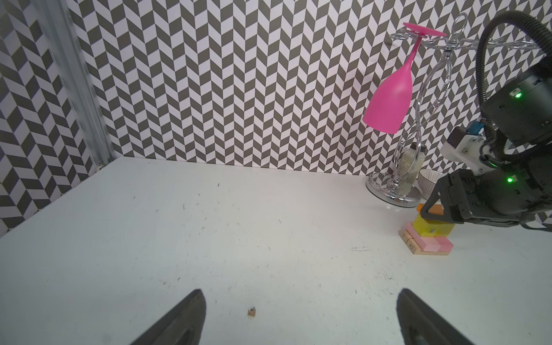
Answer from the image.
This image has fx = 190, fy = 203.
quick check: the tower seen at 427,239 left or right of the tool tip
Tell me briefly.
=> I'd say right.
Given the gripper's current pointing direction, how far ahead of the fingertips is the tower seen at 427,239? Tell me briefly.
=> Looks like 0.218m.
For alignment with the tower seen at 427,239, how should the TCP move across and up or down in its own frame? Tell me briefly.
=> Go 0.242m to the right and 0.149m down.
